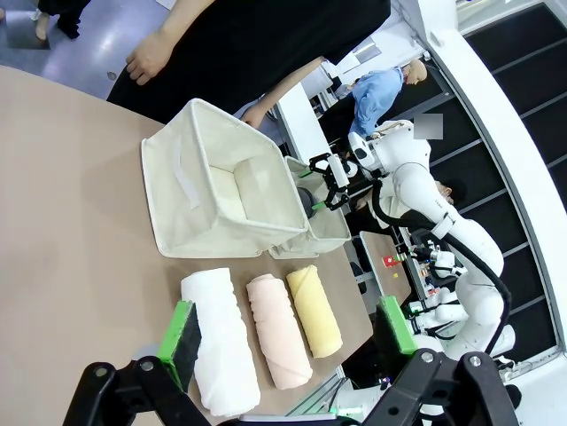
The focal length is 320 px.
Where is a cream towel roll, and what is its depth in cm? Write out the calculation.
Position in the image: (280, 337)
Edge pixels: (258, 337), (297, 325)
Span in the image = √((297 − 258)² + (337 − 325)²) = 41 px
Real span ≈ 7.4 cm
Distance = focal length × real span ÷ span in the image = 320 × 7.4 ÷ 41 = 57.8 cm
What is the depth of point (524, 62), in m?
2.865
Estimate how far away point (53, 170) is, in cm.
34.6
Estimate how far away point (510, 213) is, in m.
3.151
